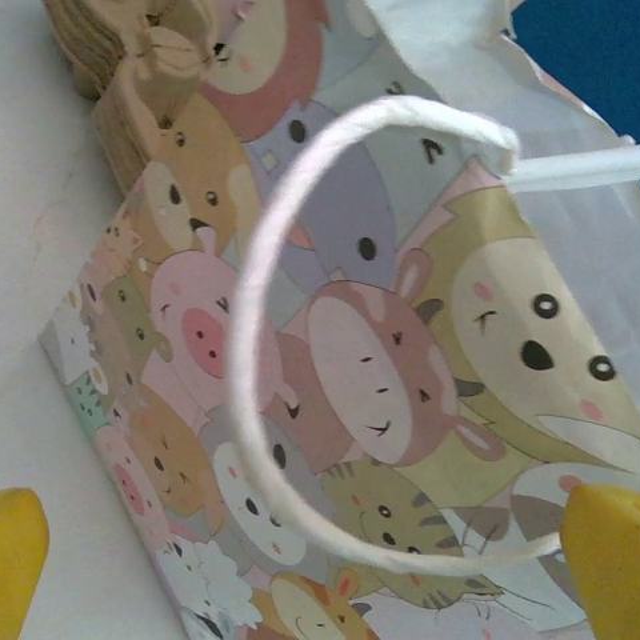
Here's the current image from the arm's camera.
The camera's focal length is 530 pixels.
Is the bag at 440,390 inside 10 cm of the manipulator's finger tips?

yes

